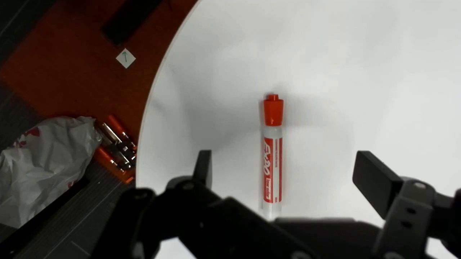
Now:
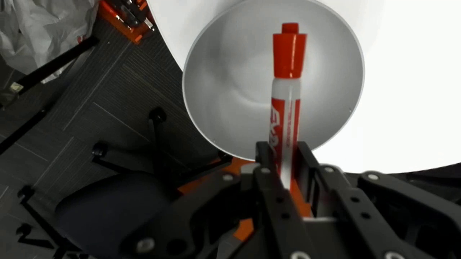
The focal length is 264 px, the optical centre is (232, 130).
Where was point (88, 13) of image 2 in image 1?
[83, 162]
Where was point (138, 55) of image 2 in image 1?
hidden
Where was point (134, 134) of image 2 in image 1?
out of view
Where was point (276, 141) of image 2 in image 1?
moved
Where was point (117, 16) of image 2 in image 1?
[111, 161]
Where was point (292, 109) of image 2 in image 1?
moved
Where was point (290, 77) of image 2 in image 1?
moved
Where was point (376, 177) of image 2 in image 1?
on the gripper
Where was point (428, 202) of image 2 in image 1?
on the gripper
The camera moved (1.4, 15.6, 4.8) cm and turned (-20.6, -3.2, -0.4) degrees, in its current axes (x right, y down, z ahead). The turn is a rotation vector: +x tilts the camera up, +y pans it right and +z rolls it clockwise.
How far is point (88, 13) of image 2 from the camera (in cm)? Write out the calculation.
Same point in image 1: (83, 162)
Lens distortion: small
Corrected for the turn = (83, 162) rotated by (20.6, 3.2, 0.4) degrees = (99, 65)
Disparity in y = 65 - 13 = 52 px
Pixels from centre = 65 - 130 = -65 px
Depth = (focal length · move down - pixels from centre · move ahead) / disparity = (264 · 15.6 - (-65) · 4.8) / 52 = (4118.4 - (-312)) / 52 = 4430.4 / 52 = 85.2 cm
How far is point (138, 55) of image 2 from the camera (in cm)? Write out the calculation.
Same point in image 1: hidden, so can't triangulate
Estimated depth ≈ 102.8 cm
